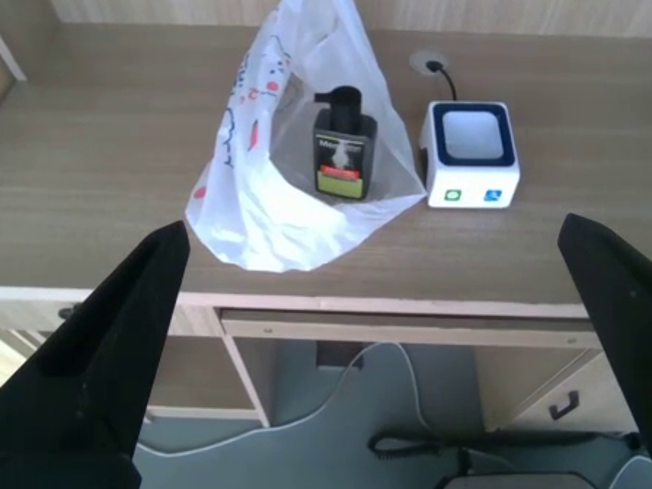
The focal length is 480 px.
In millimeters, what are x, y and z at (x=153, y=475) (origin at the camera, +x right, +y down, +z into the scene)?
(-376, 501, 1038)

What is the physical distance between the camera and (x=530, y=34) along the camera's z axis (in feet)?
2.457

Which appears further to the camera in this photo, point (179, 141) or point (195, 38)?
point (195, 38)

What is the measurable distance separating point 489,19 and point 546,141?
23.3 cm

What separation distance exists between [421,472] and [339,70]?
84.9 centimetres

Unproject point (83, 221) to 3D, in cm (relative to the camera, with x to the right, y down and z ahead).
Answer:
(-26.9, -2.5, 53.3)

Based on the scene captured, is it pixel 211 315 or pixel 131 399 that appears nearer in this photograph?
pixel 131 399

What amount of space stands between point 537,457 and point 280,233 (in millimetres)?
930

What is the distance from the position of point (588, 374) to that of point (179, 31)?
79.3cm

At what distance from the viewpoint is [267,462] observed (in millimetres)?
1044

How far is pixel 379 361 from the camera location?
3.835 feet

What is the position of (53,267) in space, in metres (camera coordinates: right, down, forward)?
(-0.284, 0.024, 0.499)

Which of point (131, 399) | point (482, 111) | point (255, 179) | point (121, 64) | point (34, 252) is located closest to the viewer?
point (131, 399)

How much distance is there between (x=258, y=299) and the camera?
48.5 cm

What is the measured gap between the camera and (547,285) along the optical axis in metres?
0.494

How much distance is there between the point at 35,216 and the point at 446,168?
452 millimetres

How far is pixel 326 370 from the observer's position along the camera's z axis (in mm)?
1155

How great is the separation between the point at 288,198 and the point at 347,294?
127mm

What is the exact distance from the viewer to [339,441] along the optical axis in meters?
1.065

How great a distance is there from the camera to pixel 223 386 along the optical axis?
1028 millimetres

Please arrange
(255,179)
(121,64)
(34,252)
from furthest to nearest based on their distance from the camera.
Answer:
(121,64)
(34,252)
(255,179)

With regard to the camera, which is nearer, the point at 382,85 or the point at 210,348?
the point at 382,85

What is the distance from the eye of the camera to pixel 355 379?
3.754 feet
